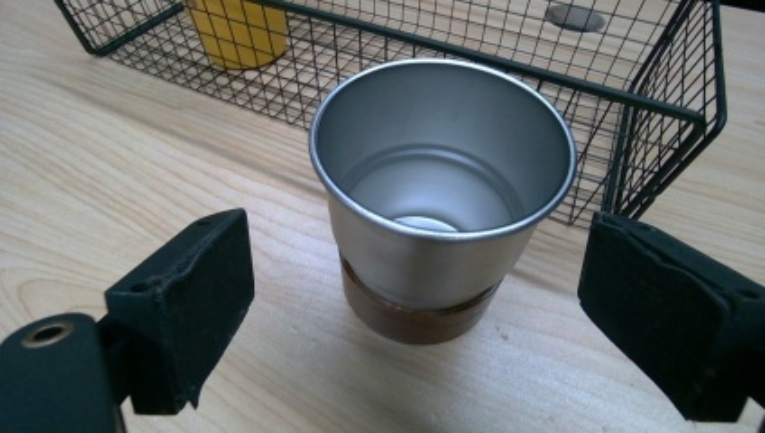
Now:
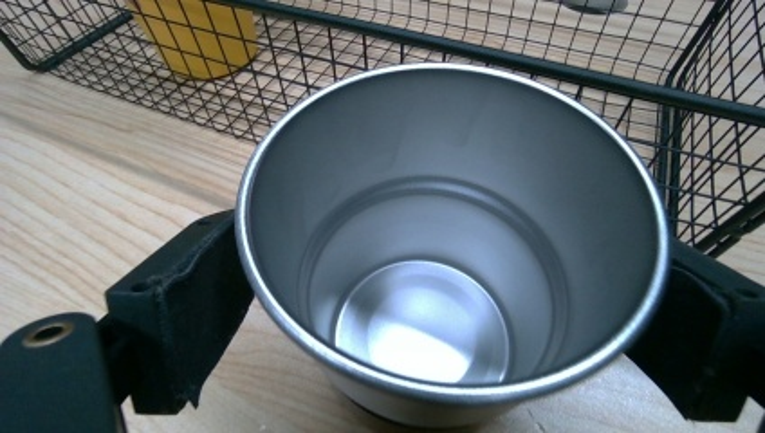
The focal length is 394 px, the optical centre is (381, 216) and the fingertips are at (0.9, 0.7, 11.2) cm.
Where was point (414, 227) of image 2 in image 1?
[414, 186]
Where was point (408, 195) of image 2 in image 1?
[412, 159]
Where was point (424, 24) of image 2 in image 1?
[430, 32]
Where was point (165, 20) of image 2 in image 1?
[207, 13]
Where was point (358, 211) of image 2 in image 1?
[374, 169]
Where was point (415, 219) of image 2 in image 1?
[416, 179]
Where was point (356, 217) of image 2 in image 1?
[372, 173]
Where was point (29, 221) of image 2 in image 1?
[101, 175]
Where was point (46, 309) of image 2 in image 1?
[121, 241]
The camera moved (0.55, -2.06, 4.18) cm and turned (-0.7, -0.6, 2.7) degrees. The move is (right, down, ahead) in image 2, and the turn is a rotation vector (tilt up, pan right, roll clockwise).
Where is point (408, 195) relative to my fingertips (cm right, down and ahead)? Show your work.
In image 1: (412, 159)
Lens distortion: small
Without the rotation = (412, 159) rotated by (0.7, 0.6, -2.7) degrees = (413, 153)
Shift in y = 153 - 195 = -42 px
Pixels from centre = 153 - 216 = -63 px
Depth = (focal length * move down - pixels from centre * move ahead) / shift = (394 * (-2.06) - (-63) * 4.18) / (-42) = (-811.64 - (-263.34)) / (-42) = -548.3 / (-42) = 13.1 cm
Right of the camera = (x - centre x) * depth / focal length = (408 - 381) * 13.1 / 394 = 0.9 cm
Down from the camera = (y - centre y) * depth / focal length = (195 - 216) * 13.1 / 394 = -0.7 cm
Offset = (right, down, depth) - fingertips = (0.9, -0.7, 13.1) - (0.9, 0.7, 11.2) = (0.0, -1.4, 1.9) cm
Is that point where the fingertips would close? no
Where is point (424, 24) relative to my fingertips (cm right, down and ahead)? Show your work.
In image 1: (430, 32)
Lens distortion: small
Without the rotation = (430, 32) rotated by (0.7, 0.6, -2.7) degrees = (426, 24)
Shift in x = 426 - 424 = 2 px, too small to triangulate
Depth by eye ≈ 27.3 cm
Right of the camera = (x - centre x) * depth / focal length = (424 - 381) * 27.3 / 394 = 3.0 cm
Down from the camera = (y - centre y) * depth / focal length = (24 - 216) * 27.3 / 394 = -13.3 cm
Offset = (right, down, depth) - fingertips = (3.0, -13.3, 27.3) - (0.9, 0.7, 11.2) = (2.1, -14.0, 16.1) cm
Is that point where the fingertips would close? no
